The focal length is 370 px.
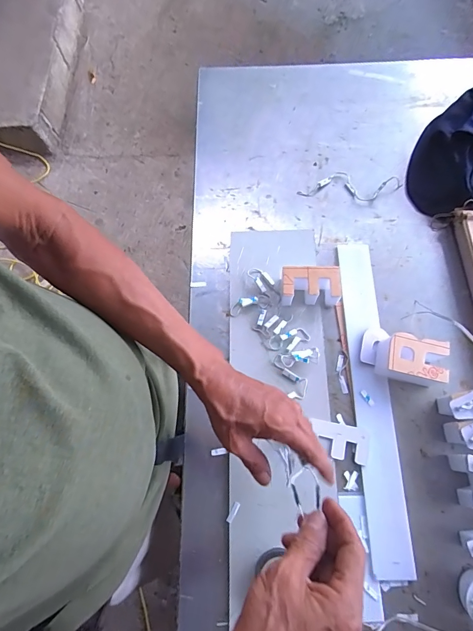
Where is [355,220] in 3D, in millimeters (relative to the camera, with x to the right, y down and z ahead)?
(198, -158, 609)

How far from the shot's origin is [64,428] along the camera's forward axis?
0.859ft

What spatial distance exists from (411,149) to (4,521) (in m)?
0.76

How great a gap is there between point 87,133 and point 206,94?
109.3 cm

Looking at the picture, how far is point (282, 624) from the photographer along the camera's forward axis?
243 mm

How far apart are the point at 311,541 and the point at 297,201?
0.50 metres

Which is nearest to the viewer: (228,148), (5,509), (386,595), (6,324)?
(5,509)

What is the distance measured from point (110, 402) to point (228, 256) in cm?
35.1

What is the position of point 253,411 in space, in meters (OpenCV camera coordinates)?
(0.017, 0.095, 0.362)

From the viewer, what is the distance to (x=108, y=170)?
157.2 centimetres

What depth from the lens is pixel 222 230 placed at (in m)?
0.61

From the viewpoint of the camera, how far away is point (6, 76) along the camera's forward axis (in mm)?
1565

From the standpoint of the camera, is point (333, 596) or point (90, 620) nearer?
point (333, 596)

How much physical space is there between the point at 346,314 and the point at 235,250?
20.1cm

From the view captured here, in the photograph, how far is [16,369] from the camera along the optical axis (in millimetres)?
250

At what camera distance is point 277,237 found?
600mm

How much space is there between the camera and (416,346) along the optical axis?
1.600 ft

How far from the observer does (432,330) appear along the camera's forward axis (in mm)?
542

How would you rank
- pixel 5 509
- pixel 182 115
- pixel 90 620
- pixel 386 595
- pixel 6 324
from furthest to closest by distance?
pixel 182 115, pixel 386 595, pixel 90 620, pixel 6 324, pixel 5 509

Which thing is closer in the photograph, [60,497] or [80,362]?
[60,497]

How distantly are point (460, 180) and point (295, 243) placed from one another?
268 mm

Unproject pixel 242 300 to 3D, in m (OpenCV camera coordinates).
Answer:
(0.008, -0.023, 0.552)

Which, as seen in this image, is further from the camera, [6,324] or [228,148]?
[228,148]
